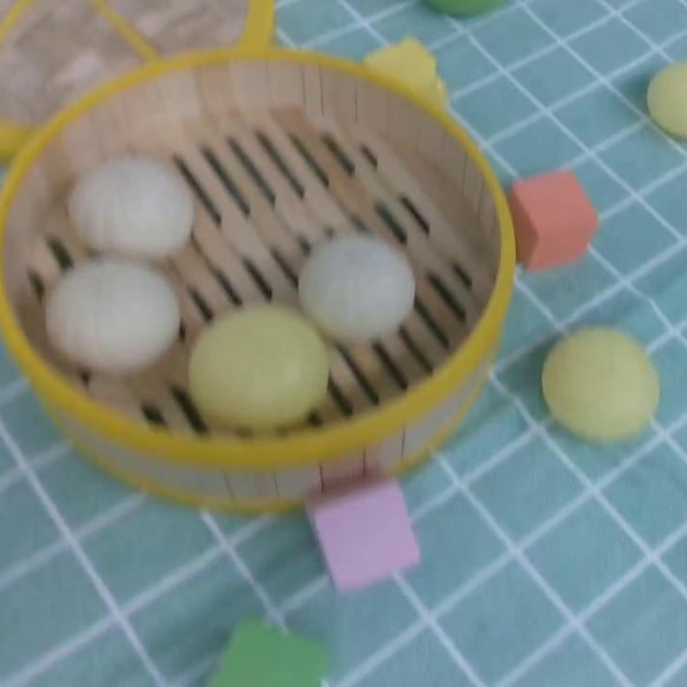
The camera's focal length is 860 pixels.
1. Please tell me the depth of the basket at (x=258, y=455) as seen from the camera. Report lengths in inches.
Maybe 12.7 inches.
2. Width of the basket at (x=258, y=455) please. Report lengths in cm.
Roughly 21.5 centimeters.
